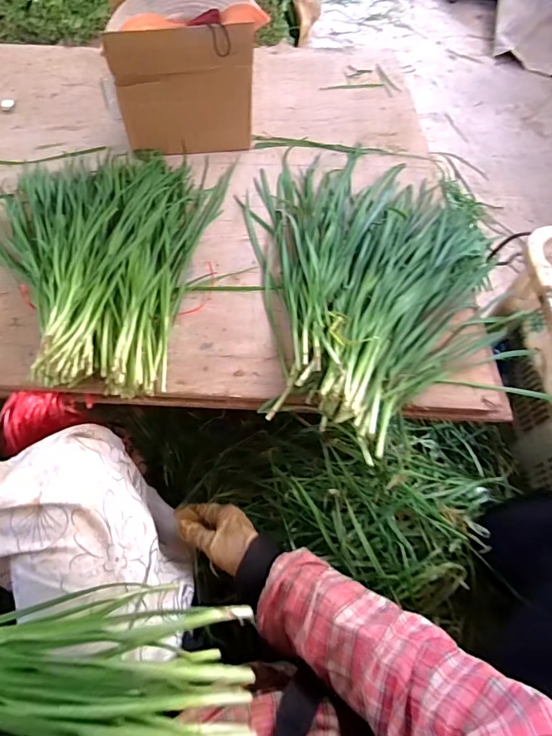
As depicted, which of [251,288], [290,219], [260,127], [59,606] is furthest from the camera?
[260,127]

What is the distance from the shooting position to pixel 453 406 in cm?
56.6

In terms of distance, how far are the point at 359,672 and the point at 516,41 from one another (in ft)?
7.237

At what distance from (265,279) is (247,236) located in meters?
0.097

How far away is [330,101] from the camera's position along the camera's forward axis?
83.8 centimetres

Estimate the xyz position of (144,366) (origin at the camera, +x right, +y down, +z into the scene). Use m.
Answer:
(-0.164, -0.006, 0.527)

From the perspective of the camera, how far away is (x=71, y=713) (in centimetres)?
29.7

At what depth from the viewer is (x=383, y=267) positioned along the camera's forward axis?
0.612 m

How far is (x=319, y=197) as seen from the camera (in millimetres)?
710

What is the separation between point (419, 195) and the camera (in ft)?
2.420

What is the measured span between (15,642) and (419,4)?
2.672m

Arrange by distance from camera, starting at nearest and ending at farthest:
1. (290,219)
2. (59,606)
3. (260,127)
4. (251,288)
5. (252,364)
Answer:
(59,606), (252,364), (251,288), (290,219), (260,127)

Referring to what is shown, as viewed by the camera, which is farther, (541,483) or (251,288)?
(541,483)

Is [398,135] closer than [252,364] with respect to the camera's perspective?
No

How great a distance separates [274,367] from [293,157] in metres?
0.437

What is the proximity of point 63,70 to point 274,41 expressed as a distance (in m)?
0.776

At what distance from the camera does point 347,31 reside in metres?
1.732

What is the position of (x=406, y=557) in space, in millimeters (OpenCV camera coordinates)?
(164, 237, 619)

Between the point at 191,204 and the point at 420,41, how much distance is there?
1732 millimetres

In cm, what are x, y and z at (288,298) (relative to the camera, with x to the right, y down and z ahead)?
(1.5, -10.2, 59.7)

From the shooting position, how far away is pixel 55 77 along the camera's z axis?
0.847m

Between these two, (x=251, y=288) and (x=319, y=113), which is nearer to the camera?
(x=251, y=288)

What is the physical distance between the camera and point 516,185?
135.7 cm
